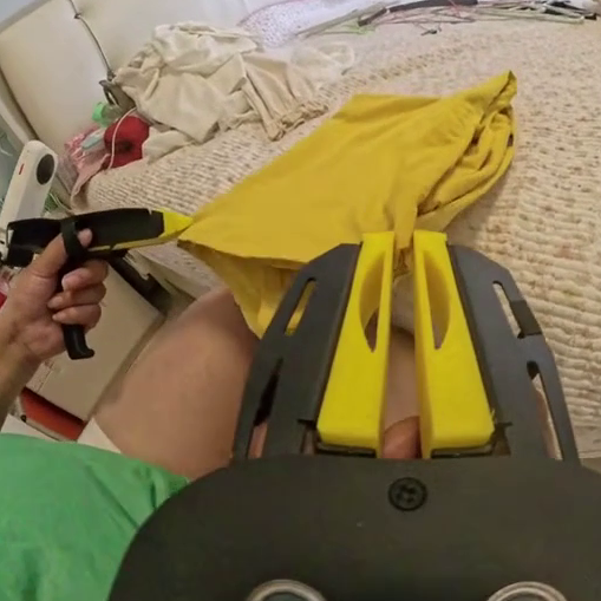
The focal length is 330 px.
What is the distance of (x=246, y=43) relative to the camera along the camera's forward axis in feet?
2.303

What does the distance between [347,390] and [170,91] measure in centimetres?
86.2

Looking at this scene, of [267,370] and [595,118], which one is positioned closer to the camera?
[267,370]

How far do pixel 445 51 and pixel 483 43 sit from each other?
11.3cm

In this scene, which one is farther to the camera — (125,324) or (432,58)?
(125,324)

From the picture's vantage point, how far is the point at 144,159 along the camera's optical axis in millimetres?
759

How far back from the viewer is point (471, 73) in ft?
1.538

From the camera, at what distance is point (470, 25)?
2.314 feet

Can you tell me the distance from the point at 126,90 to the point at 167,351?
79.2 centimetres

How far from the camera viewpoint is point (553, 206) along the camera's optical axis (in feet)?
0.776

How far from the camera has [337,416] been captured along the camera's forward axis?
0.225 ft

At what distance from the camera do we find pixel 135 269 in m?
1.212

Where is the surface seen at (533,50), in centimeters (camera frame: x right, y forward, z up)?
(48.2, 46.2, 55.4)

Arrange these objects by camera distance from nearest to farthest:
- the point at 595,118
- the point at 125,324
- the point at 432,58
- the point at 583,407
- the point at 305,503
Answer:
the point at 305,503 → the point at 583,407 → the point at 595,118 → the point at 432,58 → the point at 125,324

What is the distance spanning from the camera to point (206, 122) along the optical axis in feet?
2.136

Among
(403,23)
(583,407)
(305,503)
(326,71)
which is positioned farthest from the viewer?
(403,23)

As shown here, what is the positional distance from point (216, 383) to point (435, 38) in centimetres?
101.7

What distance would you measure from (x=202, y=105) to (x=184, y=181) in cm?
21.6

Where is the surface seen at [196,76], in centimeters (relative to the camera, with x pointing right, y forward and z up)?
(-28.1, 66.9, 49.8)

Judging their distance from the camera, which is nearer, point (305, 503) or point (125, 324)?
point (305, 503)

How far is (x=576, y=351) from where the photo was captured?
0.663ft

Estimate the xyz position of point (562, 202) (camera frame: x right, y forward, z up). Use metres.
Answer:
(0.243, 0.234, 0.087)

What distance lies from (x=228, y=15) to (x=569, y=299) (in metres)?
1.695
